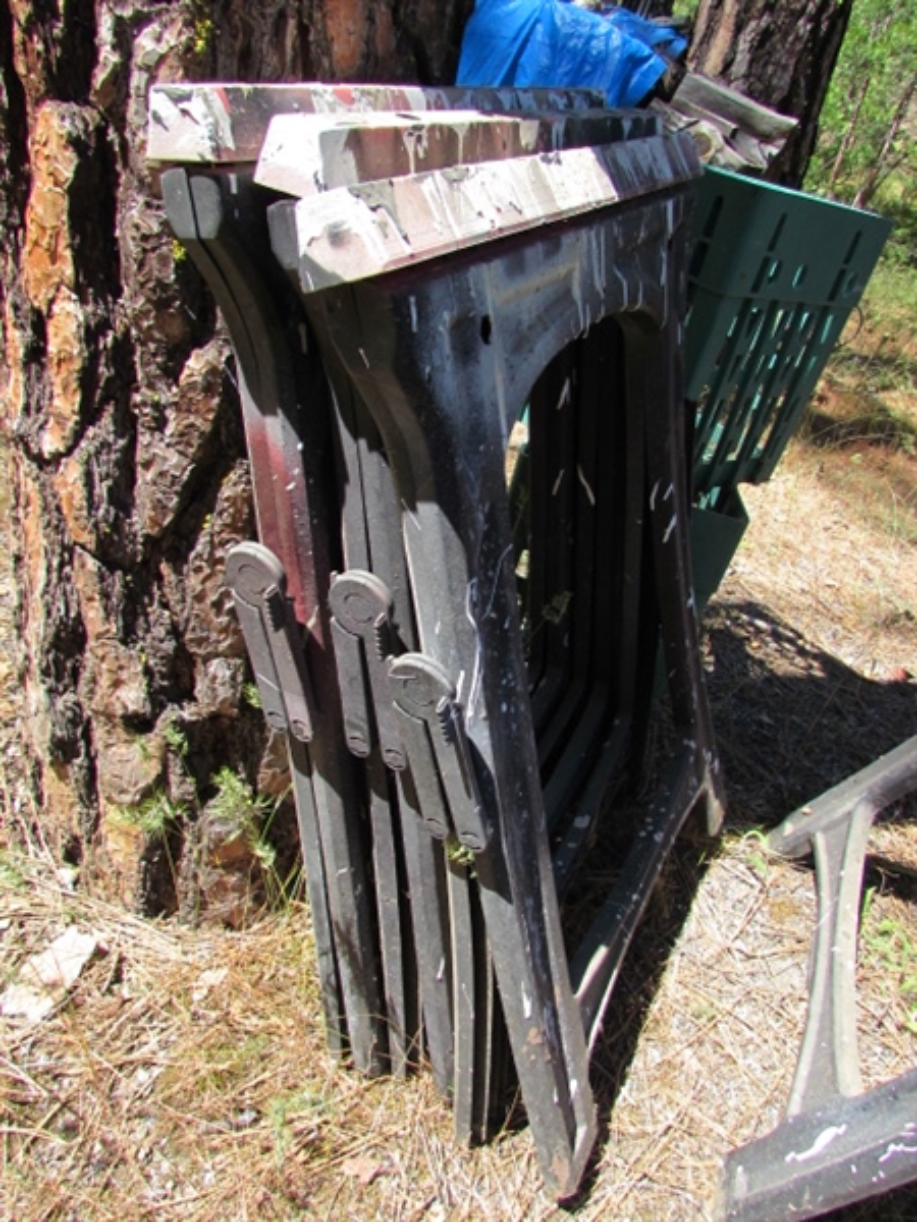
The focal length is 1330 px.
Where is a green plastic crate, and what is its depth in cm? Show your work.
Position in the image: (763, 318)
Opposite edges: (714, 502), (795, 192)
Size in the image = √((795 - 714)² + (502 - 192)²) = 320 px
Actual size ≈ 28.0 cm
Depth = focal length · actual size / size in the image = 1330 · 28.0 / 320 = 116.4 cm
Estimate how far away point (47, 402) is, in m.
0.95
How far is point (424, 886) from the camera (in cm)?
91.7
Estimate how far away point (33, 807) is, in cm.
115.1
